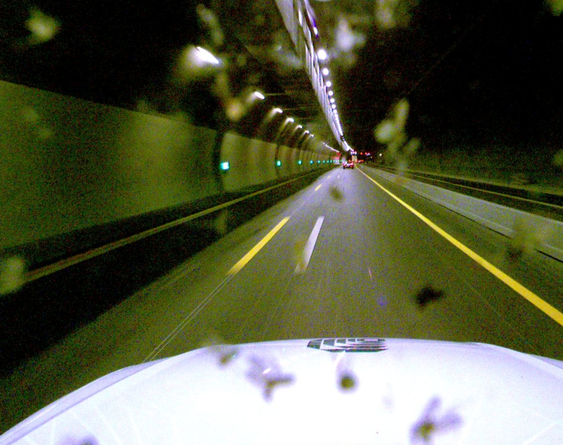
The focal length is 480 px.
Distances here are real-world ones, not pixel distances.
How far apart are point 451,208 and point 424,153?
2023 inches

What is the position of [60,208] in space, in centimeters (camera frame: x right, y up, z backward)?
(-467, 37, -1101)

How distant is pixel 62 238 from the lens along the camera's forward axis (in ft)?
33.1

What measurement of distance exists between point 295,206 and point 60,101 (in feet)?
26.0

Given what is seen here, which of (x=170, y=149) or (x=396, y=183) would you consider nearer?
(x=170, y=149)

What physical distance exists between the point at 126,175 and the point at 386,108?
46.1 m

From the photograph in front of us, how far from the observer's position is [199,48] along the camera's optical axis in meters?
15.0

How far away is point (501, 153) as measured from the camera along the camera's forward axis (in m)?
30.5

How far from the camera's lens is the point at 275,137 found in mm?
39571

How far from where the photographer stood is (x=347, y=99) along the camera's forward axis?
49.1 m

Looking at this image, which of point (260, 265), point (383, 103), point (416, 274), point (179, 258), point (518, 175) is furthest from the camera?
point (383, 103)

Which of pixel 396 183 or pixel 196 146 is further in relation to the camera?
pixel 396 183

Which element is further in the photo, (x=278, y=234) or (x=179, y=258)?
(x=278, y=234)

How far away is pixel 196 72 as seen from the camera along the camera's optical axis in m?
16.6

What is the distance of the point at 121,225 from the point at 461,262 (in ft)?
26.5

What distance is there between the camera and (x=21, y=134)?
982 centimetres

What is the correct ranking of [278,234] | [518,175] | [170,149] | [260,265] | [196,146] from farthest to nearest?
1. [518,175]
2. [196,146]
3. [170,149]
4. [278,234]
5. [260,265]

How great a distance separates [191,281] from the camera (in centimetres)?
643

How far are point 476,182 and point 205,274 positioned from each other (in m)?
24.9

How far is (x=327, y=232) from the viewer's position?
10.0m

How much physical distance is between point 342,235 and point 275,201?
858 cm

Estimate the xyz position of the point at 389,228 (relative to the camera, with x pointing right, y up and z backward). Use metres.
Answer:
(2.38, -0.14, -10.18)

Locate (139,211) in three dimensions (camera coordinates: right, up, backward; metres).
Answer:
(-4.02, 0.37, -14.63)
